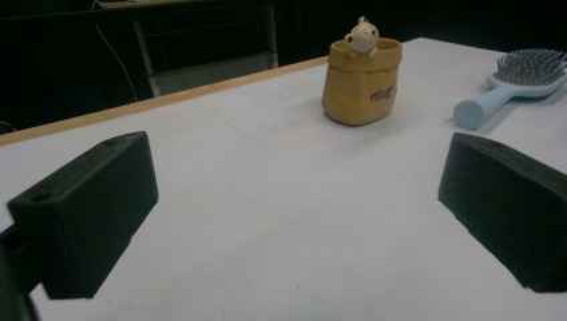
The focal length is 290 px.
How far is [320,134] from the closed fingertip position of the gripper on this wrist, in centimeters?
20.5

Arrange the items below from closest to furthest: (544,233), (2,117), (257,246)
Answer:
1. (544,233)
2. (257,246)
3. (2,117)

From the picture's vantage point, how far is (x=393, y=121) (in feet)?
1.069

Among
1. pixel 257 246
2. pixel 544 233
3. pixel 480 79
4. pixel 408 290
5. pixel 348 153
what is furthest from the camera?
pixel 480 79

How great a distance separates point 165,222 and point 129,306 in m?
0.063

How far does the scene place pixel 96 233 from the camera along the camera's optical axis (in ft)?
0.208

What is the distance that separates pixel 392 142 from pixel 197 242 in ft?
0.670

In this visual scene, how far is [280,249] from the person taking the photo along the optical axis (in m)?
0.186

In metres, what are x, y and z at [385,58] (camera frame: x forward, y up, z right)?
(0.288, 0.102, 0.101)

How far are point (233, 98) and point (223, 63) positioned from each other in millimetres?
1479

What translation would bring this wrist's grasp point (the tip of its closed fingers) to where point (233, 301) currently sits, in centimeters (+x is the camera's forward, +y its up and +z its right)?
(5.0, -8.1, -3.2)

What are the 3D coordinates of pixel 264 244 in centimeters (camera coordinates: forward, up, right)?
(18.9, -5.4, -1.3)

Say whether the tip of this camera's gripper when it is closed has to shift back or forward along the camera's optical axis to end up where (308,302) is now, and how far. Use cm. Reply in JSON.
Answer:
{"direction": "forward", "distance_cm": 4.8}

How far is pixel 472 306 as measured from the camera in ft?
0.489

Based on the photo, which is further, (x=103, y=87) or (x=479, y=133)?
(x=103, y=87)

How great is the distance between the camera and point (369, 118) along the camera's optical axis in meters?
0.314

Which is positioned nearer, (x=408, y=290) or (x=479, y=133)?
(x=408, y=290)

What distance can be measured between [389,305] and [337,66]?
0.742ft

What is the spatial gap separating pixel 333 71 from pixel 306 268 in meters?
0.209

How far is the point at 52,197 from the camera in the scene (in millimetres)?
54

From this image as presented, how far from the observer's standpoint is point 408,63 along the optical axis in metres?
0.500

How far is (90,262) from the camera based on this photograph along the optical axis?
61mm

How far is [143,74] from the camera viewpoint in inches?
60.06

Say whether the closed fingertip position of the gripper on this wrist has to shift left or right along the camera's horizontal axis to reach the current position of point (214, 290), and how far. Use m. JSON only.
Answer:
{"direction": "left", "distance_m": 0.044}

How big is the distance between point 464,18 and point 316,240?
1.403 meters

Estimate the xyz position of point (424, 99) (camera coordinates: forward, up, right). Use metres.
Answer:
(0.370, 0.079, 0.180)

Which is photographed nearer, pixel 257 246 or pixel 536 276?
pixel 536 276
